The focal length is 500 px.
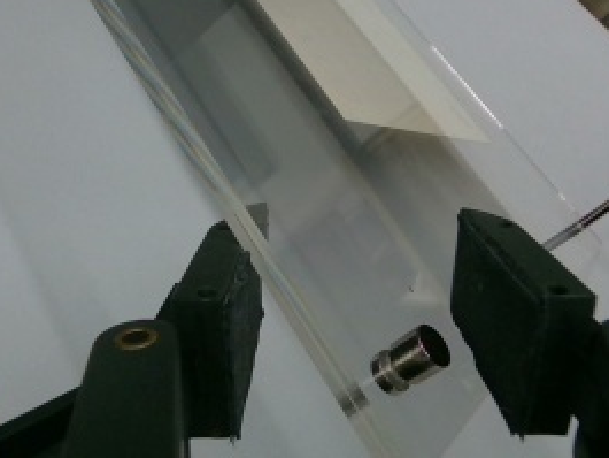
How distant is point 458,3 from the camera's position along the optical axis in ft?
1.15

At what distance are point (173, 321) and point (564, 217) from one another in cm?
25.2

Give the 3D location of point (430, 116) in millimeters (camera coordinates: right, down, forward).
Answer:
(70, -62, 274)

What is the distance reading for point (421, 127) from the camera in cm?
26.5

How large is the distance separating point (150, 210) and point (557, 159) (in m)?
0.24

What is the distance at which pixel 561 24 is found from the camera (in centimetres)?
39.4

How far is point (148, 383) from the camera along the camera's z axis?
0.06 m

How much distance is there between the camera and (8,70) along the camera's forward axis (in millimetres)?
200

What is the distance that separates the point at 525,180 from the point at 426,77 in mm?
82

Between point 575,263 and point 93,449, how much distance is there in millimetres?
256

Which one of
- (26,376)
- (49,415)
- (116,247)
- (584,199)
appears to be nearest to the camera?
(49,415)

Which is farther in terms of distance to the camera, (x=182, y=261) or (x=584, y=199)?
(x=584, y=199)

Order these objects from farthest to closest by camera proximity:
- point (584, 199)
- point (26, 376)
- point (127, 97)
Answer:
point (584, 199) → point (127, 97) → point (26, 376)

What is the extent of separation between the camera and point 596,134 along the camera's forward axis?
1.059 ft

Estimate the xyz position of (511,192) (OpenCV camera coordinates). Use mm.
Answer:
(111, -20, 263)

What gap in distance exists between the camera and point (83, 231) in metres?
0.18

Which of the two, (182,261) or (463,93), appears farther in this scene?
(463,93)

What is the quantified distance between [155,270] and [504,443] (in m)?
0.15

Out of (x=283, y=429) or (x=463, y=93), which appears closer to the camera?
(x=283, y=429)

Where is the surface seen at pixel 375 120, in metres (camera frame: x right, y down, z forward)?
(0.037, -0.056, 0.257)

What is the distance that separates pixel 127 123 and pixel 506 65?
0.826ft

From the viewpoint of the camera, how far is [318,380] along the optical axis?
0.588ft

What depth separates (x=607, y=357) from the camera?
2.56 inches
